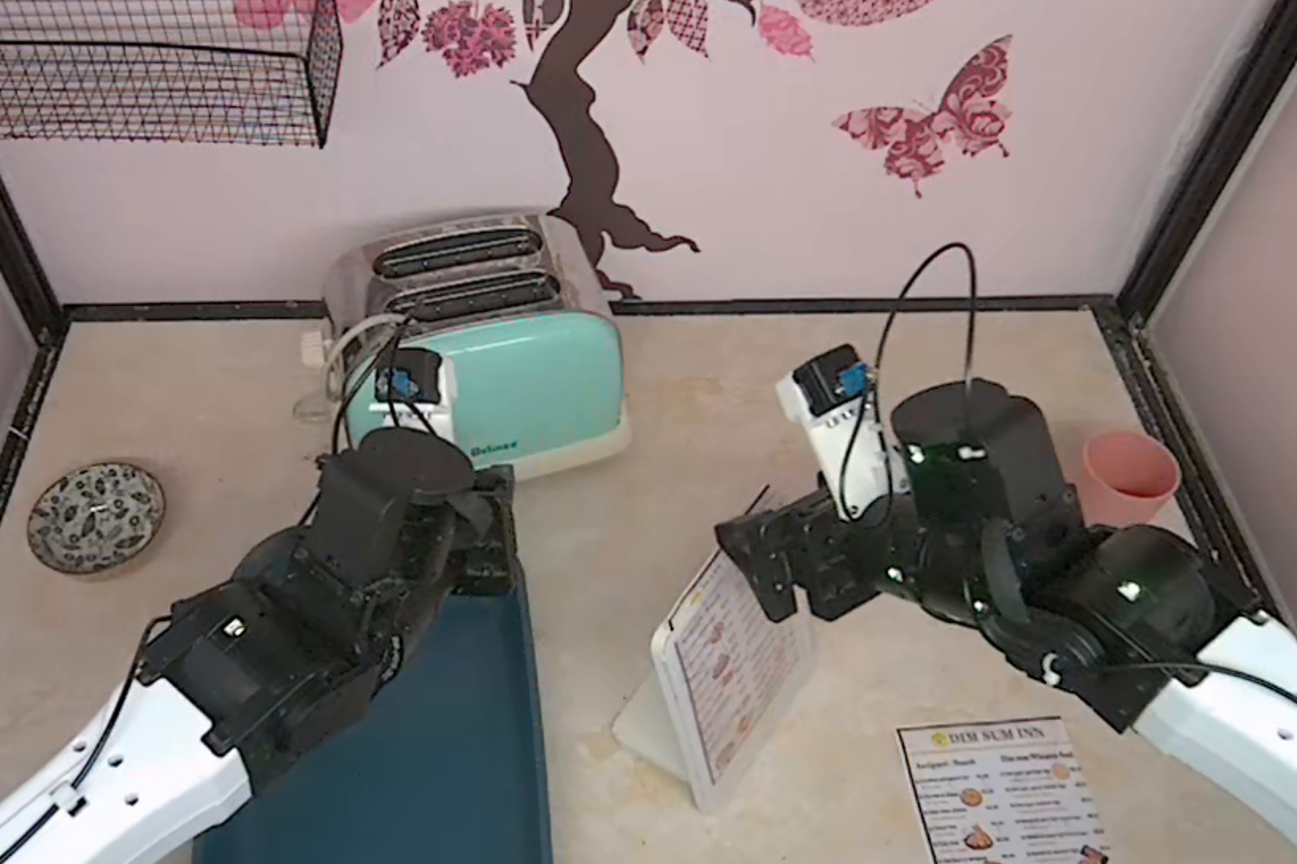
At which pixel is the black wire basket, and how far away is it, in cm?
(30, 10), 95.6 cm
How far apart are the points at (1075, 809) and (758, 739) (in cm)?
24.7
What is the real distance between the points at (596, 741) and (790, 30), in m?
0.653
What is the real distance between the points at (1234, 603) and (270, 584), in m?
0.439
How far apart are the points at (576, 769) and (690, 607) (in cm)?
22.9
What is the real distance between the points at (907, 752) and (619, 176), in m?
0.614
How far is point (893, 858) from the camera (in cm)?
87.4
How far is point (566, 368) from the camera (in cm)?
101.0
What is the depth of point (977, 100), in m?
1.116
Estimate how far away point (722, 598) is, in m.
0.800
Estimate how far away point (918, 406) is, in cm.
57.9
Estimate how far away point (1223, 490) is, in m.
1.142
